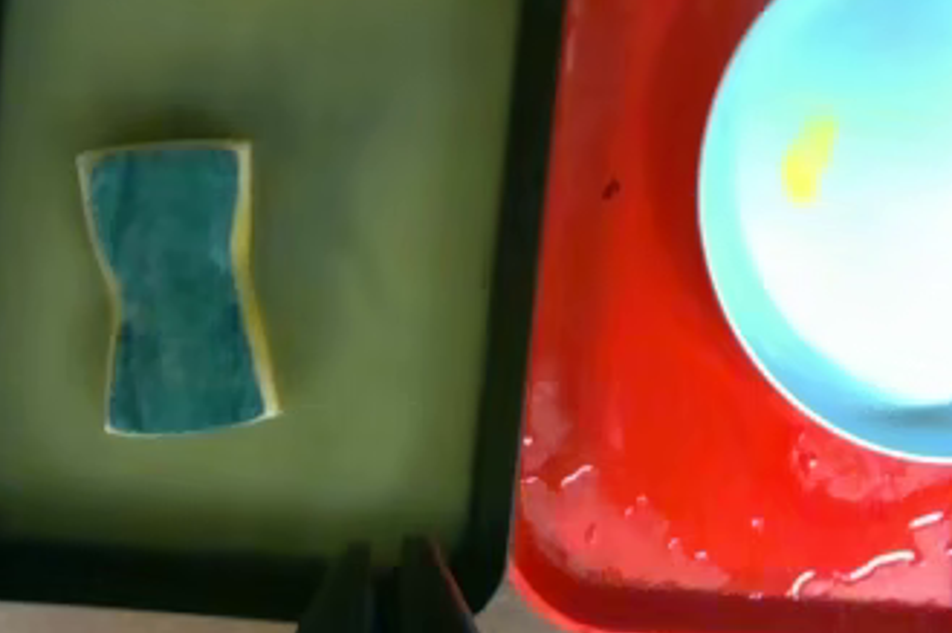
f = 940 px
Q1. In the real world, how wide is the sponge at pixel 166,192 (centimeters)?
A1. 4.4 cm

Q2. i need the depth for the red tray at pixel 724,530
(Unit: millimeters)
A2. 335 mm

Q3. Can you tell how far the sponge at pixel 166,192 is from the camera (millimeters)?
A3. 293 mm

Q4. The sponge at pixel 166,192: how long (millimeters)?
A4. 89 mm

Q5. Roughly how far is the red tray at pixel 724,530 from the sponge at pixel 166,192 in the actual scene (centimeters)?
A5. 22.7 cm

